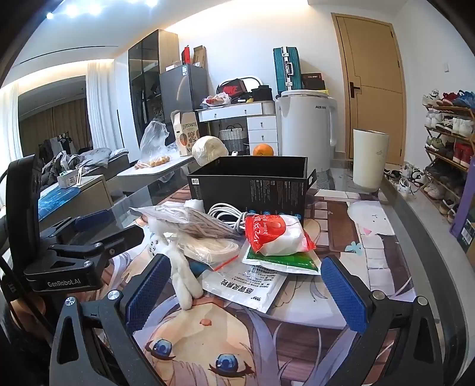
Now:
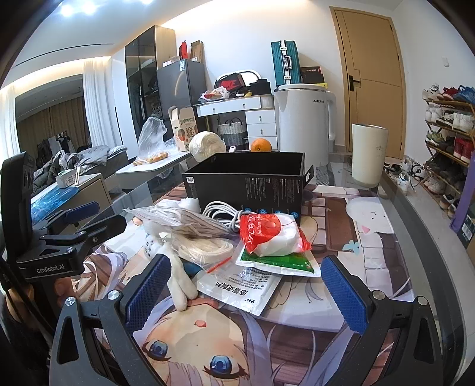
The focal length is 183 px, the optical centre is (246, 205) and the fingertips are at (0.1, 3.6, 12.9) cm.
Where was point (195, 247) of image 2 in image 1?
[202, 246]
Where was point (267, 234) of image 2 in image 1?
[273, 234]
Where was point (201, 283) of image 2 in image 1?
[207, 282]
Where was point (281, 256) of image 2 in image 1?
[286, 256]
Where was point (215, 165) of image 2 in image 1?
[219, 168]
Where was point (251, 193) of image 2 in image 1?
[255, 195]
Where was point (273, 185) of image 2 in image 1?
[277, 187]
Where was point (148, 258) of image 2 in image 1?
[150, 258]
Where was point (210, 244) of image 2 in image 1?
[216, 243]
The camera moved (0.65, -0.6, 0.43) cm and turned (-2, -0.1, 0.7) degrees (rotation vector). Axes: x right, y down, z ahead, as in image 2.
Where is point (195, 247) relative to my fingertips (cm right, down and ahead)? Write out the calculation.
Same point in image 1: (202, 246)
Lens distortion: small
Without the rotation = (202, 246) rotated by (2, 0.1, -0.7) degrees = (203, 240)
Disparity in x = 203 - 195 = 8 px, too small to triangulate
Depth ≈ 16.5 cm
Right of the camera ≈ -4.8 cm
Down from the camera ≈ 3.9 cm
From the fingertips = (right, down, depth) - fingertips = (-4.8, 3.9, 16.5) - (0.1, 3.6, 12.9) = (-4.9, 0.3, 3.6) cm
If I closed now, would that point be between the fingertips? no
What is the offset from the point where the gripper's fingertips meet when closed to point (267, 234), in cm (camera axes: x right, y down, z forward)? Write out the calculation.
Same point in image 1: (273, 234)
Lens distortion: small
Without the rotation = (273, 234) rotated by (2, 0.1, -0.7) degrees = (274, 227)
Disparity in x = 274 - 267 = 7 px, too small to triangulate
Depth ≈ 16.8 cm
Right of the camera = (x - centre x) · depth / focal length = (267 - 246) · 16.8 / 183 = 1.9 cm
Down from the camera = (y - centre y) · depth / focal length = (234 - 205) · 16.8 / 183 = 2.7 cm
From the fingertips = (right, down, depth) - fingertips = (1.9, 2.7, 16.8) - (0.1, 3.6, 12.9) = (1.8, -0.9, 3.9) cm
If I closed now, would that point be between the fingertips? no
